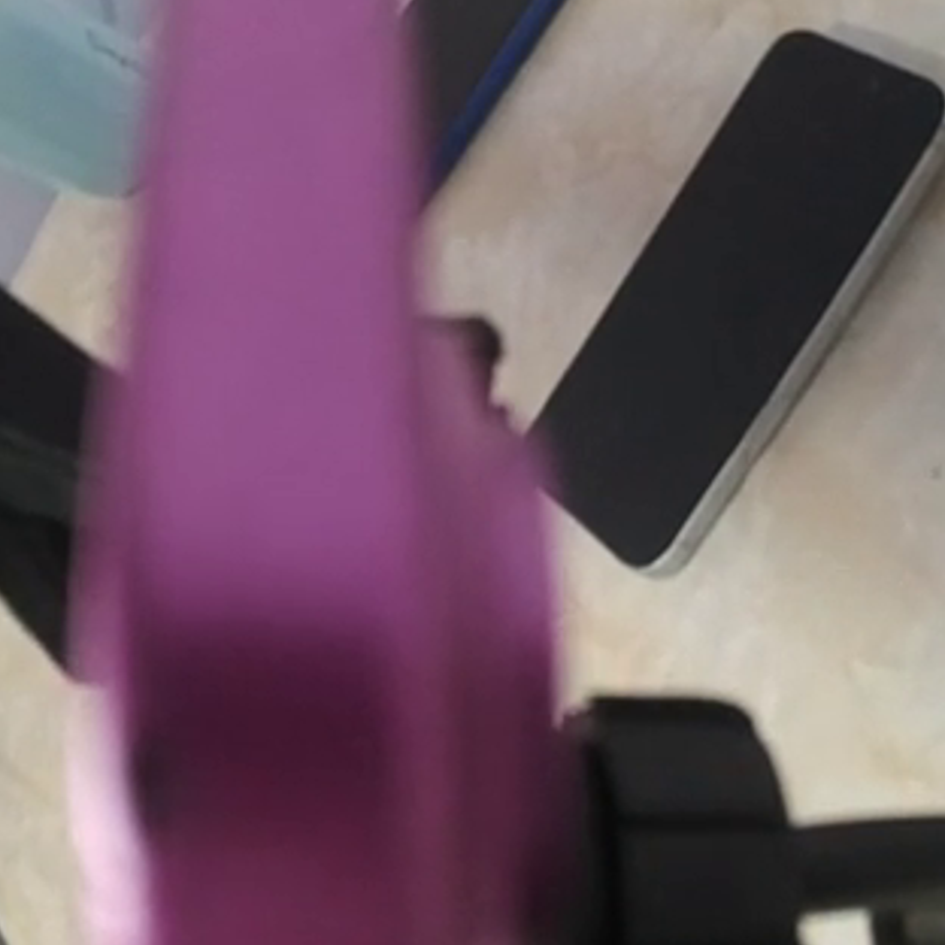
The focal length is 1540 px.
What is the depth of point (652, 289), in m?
0.416
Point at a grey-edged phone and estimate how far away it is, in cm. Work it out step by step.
Location: (755, 265)
Opposite edges: (591, 530), (882, 62)
Size in pixels = √((882 - 591)² + (530 - 62)²) = 551 px
True size ≈ 14.3 cm
Distance from the camera = focal length × true size / size in pixels = 1540 × 14.3 / 551 = 40.0 cm
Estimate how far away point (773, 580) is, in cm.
36.4
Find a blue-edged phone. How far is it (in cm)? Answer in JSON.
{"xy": [480, 13], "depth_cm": 52.4}
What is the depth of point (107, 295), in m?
0.682
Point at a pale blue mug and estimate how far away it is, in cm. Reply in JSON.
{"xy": [22, 77], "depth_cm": 62.8}
